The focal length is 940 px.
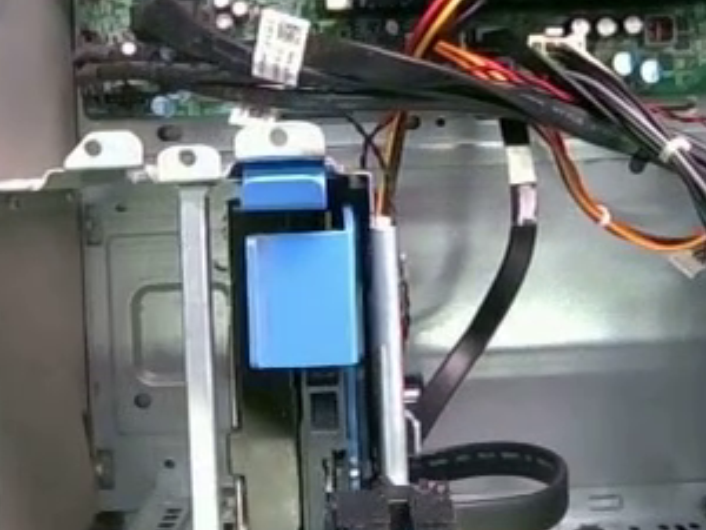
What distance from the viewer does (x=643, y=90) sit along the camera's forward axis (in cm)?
31.8

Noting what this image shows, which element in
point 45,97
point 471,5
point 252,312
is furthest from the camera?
point 45,97

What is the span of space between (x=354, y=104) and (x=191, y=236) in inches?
3.51

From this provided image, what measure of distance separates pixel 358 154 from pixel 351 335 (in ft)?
0.379

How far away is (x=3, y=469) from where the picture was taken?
0.239 meters

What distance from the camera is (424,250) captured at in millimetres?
340

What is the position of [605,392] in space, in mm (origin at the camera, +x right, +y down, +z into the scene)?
(92, 46, 348)

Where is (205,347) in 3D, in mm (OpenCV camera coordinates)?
(-29, 16, 186)

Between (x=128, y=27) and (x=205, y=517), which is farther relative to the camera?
(x=128, y=27)

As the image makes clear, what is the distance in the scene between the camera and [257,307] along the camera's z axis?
18.3 centimetres

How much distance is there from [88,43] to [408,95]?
118mm

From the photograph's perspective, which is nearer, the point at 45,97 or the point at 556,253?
the point at 45,97

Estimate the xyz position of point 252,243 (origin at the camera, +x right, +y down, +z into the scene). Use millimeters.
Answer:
(-19, -4, 181)

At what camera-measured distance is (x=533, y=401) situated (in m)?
0.347

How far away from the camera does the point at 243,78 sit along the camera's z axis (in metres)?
0.257

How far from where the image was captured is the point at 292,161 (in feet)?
0.600

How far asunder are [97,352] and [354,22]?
148 millimetres

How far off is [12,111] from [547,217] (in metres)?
0.188

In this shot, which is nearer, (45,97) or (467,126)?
(45,97)

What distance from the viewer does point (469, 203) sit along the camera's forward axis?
1.111 feet

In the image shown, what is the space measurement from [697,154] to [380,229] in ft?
0.378

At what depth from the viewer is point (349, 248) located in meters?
0.184

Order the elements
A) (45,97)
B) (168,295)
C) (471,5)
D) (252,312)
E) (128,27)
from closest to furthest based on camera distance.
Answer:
(252,312)
(471,5)
(45,97)
(128,27)
(168,295)
